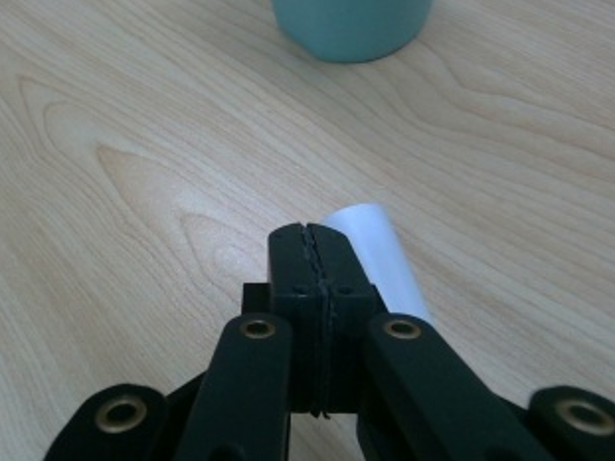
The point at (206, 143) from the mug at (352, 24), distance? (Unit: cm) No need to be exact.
8
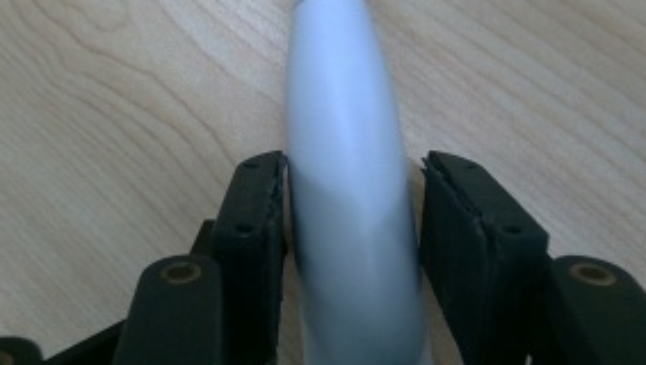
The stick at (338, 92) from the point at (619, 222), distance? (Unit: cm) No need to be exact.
7
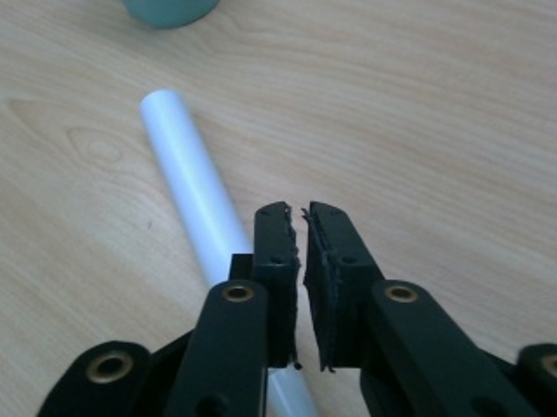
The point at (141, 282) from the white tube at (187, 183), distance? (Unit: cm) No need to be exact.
5
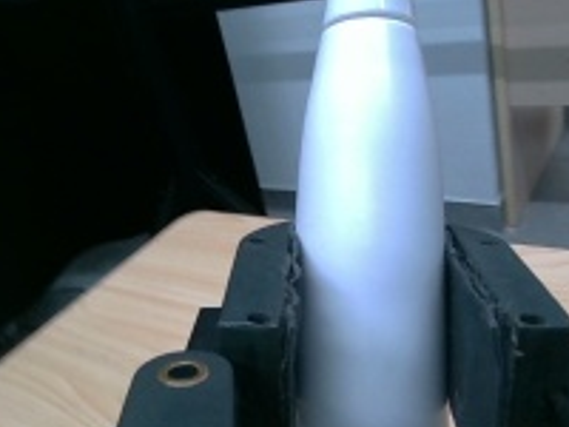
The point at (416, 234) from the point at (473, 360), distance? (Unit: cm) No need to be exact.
2
